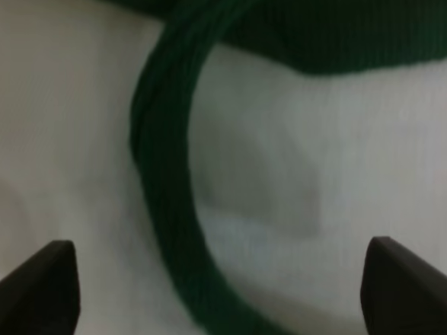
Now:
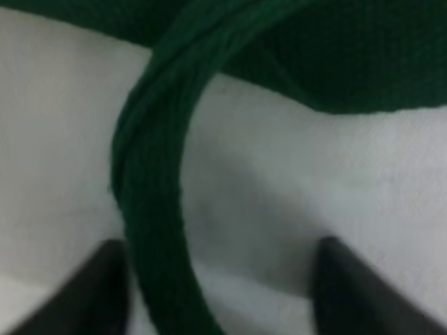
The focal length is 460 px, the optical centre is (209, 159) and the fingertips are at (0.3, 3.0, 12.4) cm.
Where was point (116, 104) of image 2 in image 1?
[139, 68]
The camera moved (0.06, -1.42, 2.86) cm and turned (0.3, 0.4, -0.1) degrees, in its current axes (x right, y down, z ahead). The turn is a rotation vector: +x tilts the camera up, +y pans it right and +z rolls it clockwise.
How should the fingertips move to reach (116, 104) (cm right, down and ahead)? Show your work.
Match in image 1: (139, 68)
Lens distortion: small
With the camera's turn undone = (139, 68) rotated by (-0.3, -0.4, 0.1) degrees = (136, 70)
Parallax in y = 70 - 104 = -34 px
Pixels from centre = 70 - 159 = -89 px
Depth = (focal length * move down - pixels from centre * move ahead) / parallax = (460 * (-1.42) - (-89) * 2.86) / (-34) = (-653.2 - (-254.54)) / (-34) = -398.66 / (-34) = 11.7 cm
Right of the camera = (x - centre x) * depth / focal length = (116 - 209) * 11.7 / 460 = -2.4 cm
Down from the camera = (y - centre y) * depth / focal length = (104 - 159) * 11.7 / 460 = -1.4 cm
Offset = (right, down, depth) - fingertips = (-2.4, -1.4, 11.7) - (0.3, 3.0, 12.4) = (-2.7, -4.4, -0.7) cm
Between the fingers? no
